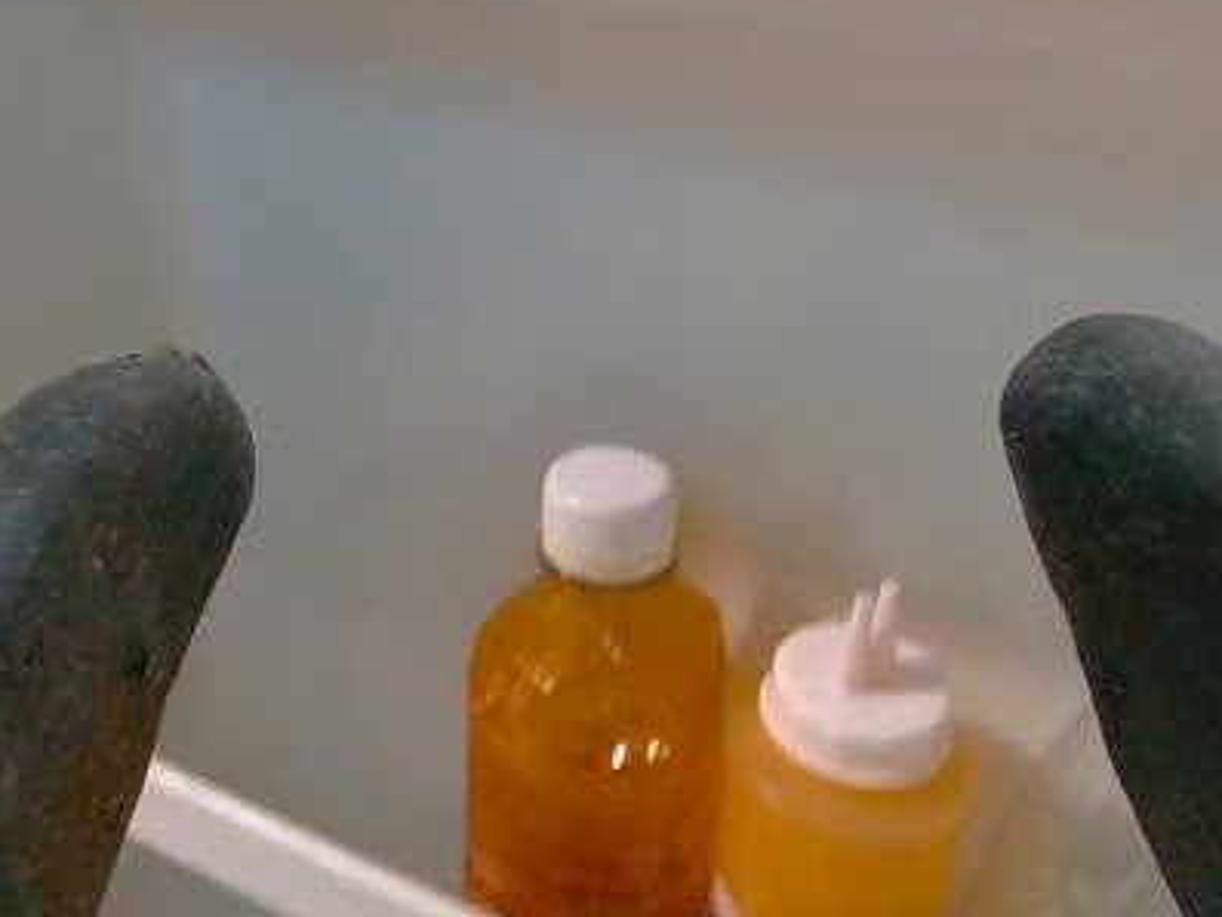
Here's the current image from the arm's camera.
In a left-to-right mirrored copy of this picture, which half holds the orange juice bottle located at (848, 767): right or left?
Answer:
Left
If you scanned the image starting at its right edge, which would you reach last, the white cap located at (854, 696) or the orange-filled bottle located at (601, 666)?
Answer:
The orange-filled bottle
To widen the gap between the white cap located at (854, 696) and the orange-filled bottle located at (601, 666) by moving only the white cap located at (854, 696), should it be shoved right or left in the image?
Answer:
Right
